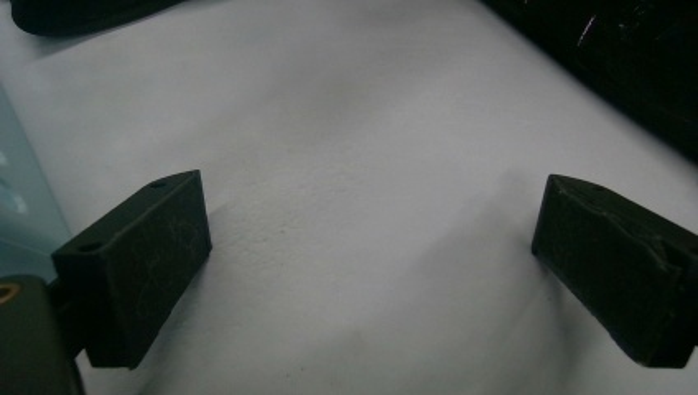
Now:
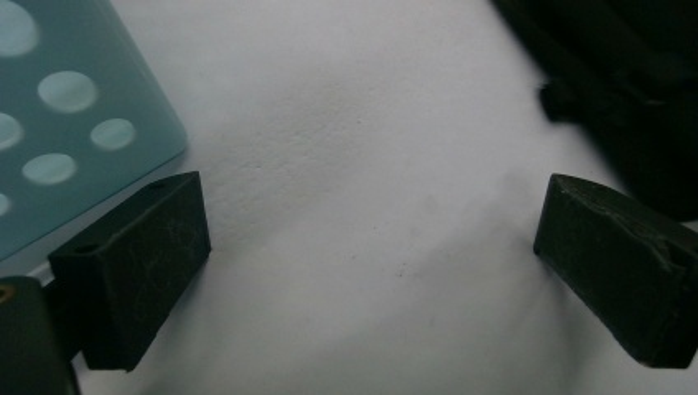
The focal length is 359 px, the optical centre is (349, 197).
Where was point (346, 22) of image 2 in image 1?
[284, 100]
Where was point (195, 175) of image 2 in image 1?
on the gripper
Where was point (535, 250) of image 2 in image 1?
on the gripper
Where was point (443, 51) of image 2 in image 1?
[392, 138]
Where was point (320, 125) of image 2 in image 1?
[241, 236]
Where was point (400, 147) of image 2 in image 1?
[332, 265]
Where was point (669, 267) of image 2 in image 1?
on the gripper
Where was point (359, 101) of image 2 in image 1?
[289, 203]
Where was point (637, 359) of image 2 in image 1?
on the gripper
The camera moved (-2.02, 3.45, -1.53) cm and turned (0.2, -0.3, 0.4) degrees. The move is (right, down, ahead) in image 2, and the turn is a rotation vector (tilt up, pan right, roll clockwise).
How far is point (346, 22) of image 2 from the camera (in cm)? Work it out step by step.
In image 1: (284, 100)
Lens distortion: small
With the camera's turn undone = (284, 100) rotated by (-0.2, 0.3, -0.4) degrees = (285, 102)
Shift in y = 102 − 22 = 80 px
Pixels from centre = 102 − 197 = -95 px
Depth = (focal length × move down − pixels from centre × move ahead) ÷ shift = (359 × 3.45 − (-95) × (-1.53)) ÷ 80 = (1238.55 − 145.35) ÷ 80 = 1093.2 ÷ 80 = 13.7 cm
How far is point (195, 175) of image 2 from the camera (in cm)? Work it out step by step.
In image 1: it moves with the camera, so can't triangulate
Estimated depth ≈ 8.5 cm
